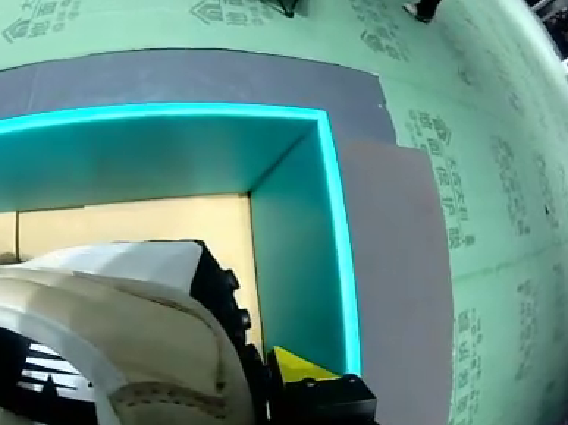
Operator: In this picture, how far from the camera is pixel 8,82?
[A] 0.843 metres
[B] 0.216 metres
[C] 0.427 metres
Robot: A
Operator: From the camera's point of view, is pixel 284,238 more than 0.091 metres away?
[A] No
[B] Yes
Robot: B
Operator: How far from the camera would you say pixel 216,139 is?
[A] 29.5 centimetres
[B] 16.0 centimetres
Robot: B
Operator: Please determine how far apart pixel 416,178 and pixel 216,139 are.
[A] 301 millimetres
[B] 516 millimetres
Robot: A
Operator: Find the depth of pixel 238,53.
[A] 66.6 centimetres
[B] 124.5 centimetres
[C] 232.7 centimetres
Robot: B
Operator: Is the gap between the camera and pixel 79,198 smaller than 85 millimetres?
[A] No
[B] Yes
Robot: A
